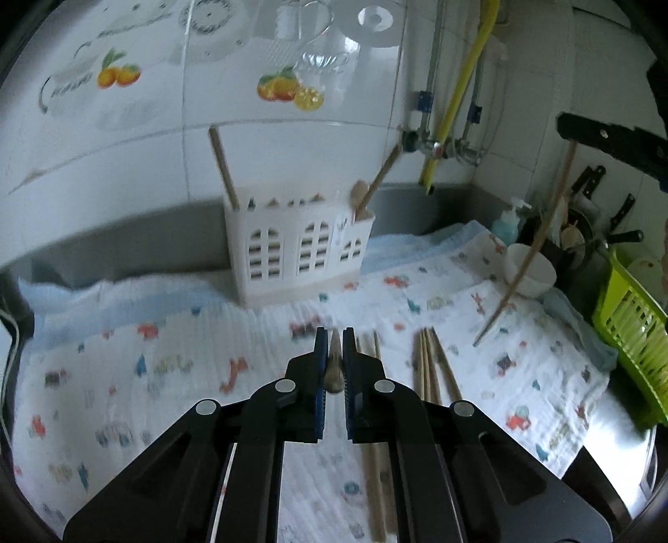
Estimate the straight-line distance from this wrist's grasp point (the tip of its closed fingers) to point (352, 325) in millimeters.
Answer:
197

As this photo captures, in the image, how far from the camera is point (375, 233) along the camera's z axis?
495 mm

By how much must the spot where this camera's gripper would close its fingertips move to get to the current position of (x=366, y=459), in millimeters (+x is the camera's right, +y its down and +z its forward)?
(28, 139, 58)

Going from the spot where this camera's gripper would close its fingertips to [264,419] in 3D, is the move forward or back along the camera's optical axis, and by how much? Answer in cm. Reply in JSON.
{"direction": "back", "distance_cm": 6.7}

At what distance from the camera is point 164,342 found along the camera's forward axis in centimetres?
25.5

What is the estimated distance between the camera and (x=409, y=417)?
65 mm

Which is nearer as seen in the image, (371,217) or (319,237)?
(319,237)

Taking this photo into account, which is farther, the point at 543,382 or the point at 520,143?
the point at 520,143

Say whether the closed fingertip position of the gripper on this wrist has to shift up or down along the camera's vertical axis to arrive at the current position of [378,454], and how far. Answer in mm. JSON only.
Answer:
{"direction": "down", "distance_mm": 137}

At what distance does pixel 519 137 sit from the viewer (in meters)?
0.430

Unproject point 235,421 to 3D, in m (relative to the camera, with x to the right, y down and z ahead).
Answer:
(-0.032, 0.048, 0.067)

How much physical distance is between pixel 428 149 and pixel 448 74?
0.198 meters

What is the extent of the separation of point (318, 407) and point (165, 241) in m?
0.341

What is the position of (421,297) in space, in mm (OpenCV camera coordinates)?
(132, 42, 384)

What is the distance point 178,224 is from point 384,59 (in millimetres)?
409

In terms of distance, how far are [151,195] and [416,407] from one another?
0.375 metres

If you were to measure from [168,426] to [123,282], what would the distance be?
212mm

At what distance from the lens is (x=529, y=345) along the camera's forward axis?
0.313 m

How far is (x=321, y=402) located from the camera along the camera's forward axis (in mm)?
79

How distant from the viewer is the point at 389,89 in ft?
1.144

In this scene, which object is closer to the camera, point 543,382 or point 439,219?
point 543,382

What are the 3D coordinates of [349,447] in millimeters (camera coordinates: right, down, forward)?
(12, 165, 198)

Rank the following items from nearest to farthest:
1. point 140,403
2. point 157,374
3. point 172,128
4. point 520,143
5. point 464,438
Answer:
1. point 464,438
2. point 140,403
3. point 157,374
4. point 172,128
5. point 520,143

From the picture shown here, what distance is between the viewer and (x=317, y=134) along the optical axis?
350 mm

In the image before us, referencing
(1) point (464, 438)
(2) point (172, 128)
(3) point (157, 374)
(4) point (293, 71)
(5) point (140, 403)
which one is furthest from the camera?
(4) point (293, 71)

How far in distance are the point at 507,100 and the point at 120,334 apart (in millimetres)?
863

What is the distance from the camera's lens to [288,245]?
0.948 ft
